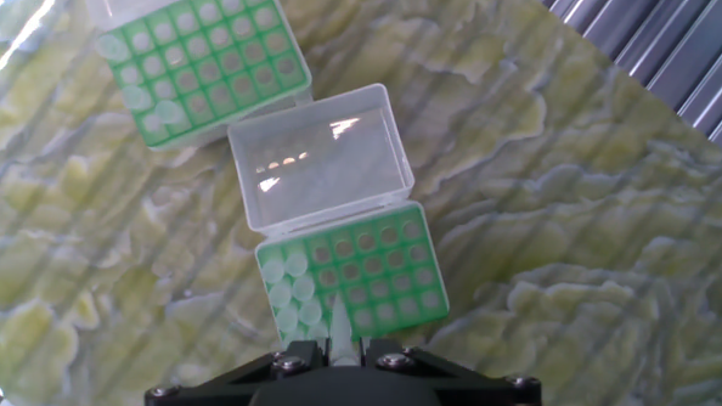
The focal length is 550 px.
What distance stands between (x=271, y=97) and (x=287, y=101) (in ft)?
0.056

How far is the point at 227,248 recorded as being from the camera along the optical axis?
521mm

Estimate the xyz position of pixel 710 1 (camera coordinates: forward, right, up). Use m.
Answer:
(0.519, 0.328, 0.189)

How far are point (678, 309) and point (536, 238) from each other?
0.157 metres

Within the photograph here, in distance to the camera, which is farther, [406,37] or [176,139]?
[406,37]

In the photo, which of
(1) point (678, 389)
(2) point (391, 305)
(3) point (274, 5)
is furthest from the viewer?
(1) point (678, 389)

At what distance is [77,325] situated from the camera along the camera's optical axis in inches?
20.58

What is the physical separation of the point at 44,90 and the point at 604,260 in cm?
55.0

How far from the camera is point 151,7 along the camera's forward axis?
1.217 feet

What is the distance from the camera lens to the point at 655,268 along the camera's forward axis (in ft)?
1.764

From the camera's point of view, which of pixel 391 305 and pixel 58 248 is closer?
pixel 391 305

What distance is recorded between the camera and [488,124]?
0.518 m

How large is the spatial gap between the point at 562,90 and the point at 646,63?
0.084 meters

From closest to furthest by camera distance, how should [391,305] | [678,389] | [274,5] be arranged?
[274,5] → [391,305] → [678,389]

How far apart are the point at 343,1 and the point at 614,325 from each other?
1.322ft

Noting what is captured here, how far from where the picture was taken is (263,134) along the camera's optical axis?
0.456 metres

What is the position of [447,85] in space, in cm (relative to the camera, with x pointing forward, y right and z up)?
(51.3, 8.1, 11.0)

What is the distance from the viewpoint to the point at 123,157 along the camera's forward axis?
0.510m

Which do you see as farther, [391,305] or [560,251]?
[560,251]

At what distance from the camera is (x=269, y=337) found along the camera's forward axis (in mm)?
531

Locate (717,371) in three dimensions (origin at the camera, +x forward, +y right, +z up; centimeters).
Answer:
(54.9, 35.2, -16.6)

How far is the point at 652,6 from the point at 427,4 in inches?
8.32

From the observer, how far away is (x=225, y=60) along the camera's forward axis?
0.374 metres
